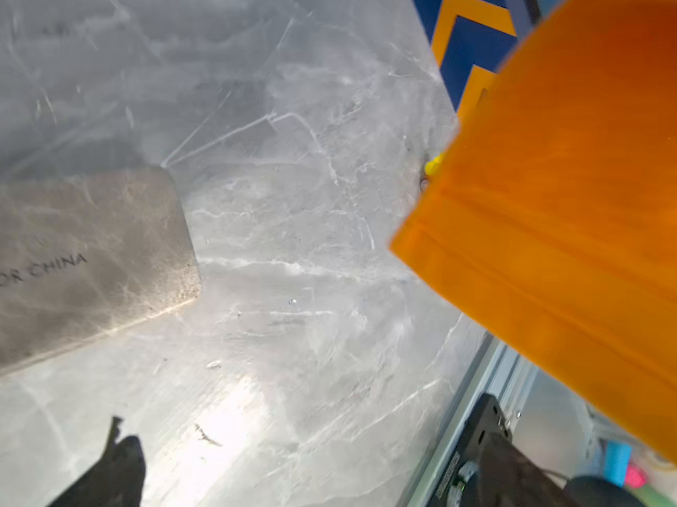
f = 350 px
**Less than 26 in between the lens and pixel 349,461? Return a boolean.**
True

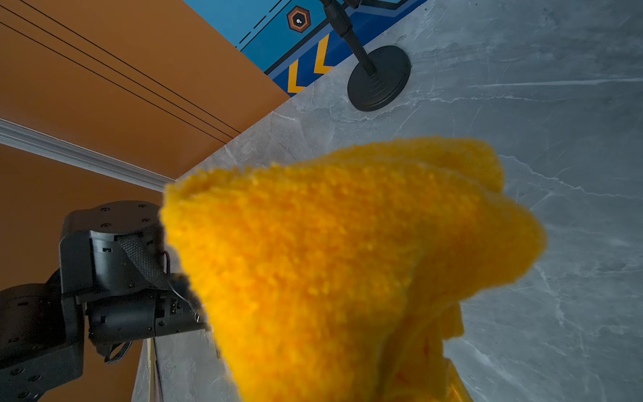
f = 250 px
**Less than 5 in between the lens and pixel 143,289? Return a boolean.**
False

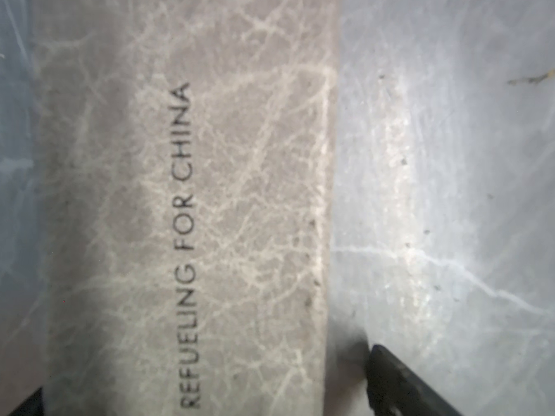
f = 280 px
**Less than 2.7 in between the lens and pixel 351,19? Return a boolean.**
False

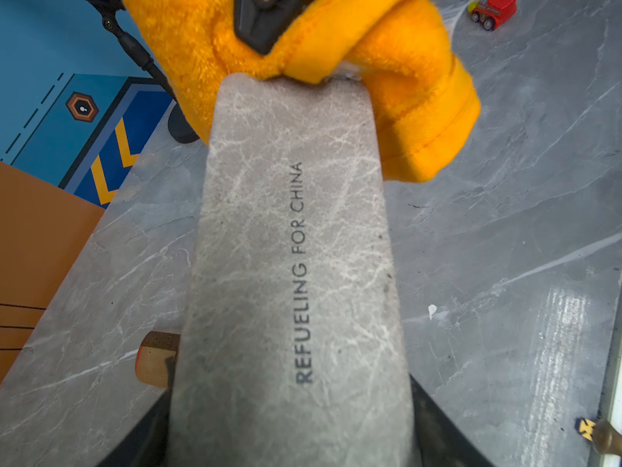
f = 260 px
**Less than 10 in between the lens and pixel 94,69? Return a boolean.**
False

